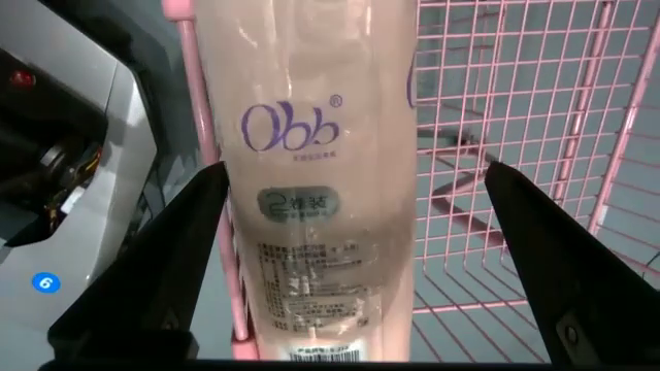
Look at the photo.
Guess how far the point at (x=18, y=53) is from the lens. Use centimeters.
50.1
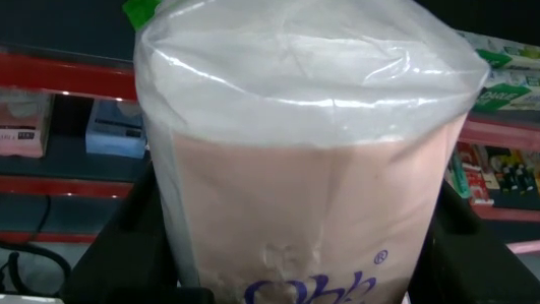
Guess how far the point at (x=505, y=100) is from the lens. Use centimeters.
47.0
